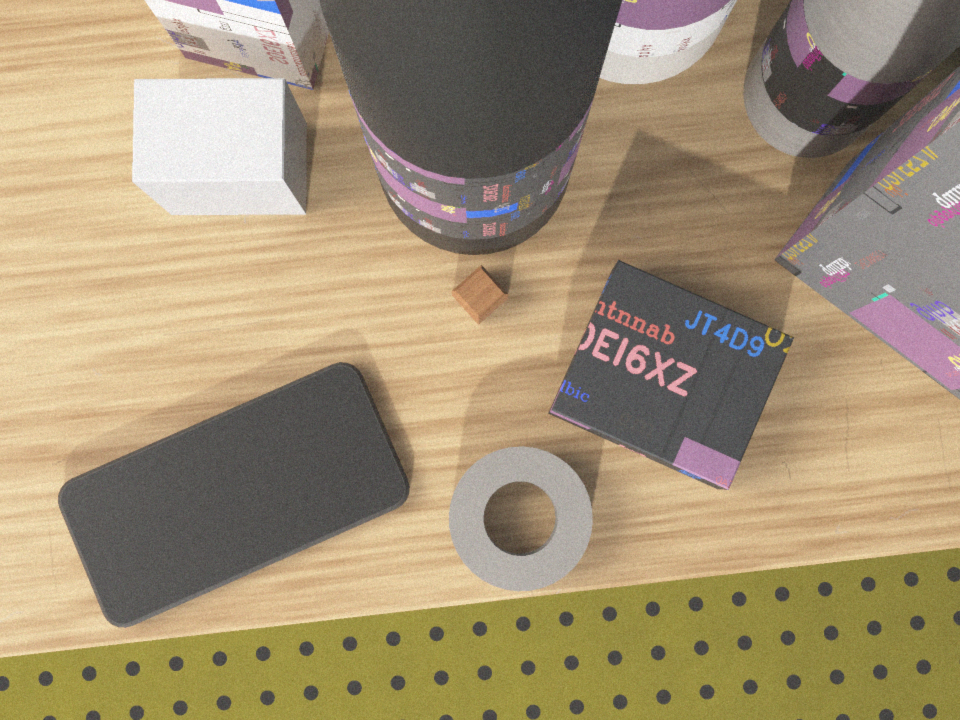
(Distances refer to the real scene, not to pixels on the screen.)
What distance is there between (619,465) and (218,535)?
0.589 feet

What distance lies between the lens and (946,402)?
1.965 feet

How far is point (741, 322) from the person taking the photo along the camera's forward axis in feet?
1.881

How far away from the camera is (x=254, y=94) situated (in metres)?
0.540

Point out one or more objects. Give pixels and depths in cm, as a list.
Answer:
- block [479,294]: 58.6 cm
- box [220,146]: 53.8 cm

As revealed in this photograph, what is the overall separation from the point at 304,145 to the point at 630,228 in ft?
0.497

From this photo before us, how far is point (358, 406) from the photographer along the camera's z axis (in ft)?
1.938

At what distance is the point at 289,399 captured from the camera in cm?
59.1

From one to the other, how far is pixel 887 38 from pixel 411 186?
6.87 inches

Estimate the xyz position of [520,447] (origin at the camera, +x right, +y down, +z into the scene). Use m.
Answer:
(0.017, 0.038, 0.578)

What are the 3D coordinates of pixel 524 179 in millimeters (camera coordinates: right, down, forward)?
(16, -63, 469)

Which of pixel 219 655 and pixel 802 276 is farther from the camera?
pixel 219 655

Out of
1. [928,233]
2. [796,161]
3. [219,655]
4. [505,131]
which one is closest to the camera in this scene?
[505,131]

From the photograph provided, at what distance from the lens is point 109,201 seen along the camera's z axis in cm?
60.7

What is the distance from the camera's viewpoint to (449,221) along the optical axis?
1.742 feet

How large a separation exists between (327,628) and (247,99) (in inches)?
38.13

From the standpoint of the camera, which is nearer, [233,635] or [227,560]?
[227,560]

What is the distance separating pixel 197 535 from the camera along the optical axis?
58.6cm
